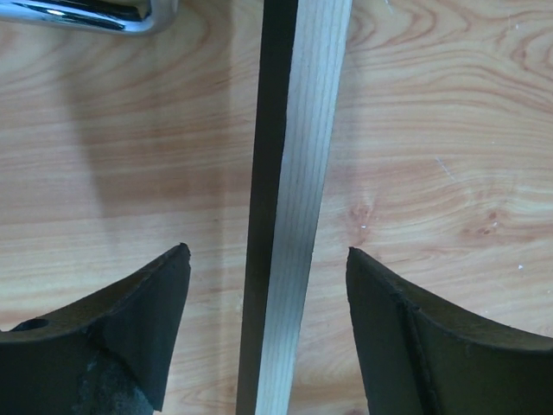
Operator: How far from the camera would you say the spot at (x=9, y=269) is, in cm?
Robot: About 16.4 cm
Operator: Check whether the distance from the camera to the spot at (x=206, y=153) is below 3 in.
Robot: No
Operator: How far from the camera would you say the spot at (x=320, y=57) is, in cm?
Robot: About 9.2 cm
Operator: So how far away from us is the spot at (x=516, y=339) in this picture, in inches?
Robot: About 2.6 in
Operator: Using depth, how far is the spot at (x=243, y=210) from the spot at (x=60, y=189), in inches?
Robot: About 3.2 in
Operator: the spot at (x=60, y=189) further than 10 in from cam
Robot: No
